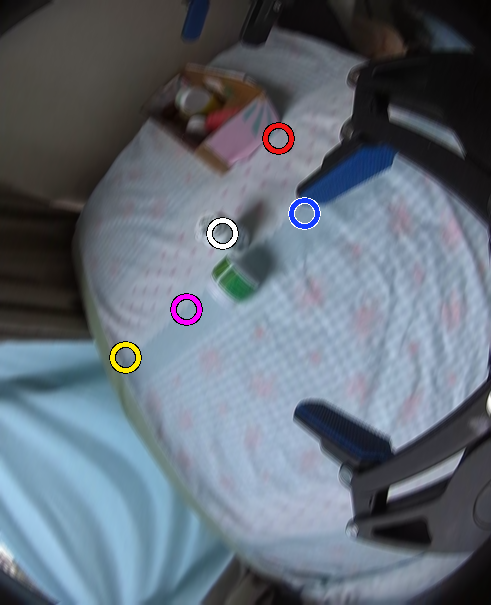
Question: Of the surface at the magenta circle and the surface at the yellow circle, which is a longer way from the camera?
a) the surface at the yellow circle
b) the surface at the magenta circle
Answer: a)

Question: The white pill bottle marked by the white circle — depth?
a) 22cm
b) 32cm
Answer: b)

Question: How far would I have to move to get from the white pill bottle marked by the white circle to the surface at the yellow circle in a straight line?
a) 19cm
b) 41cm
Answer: b)

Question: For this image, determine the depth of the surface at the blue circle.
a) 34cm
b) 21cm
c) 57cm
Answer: a)

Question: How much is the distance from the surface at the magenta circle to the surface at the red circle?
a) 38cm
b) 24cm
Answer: a)

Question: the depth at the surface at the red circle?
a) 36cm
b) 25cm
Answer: a)

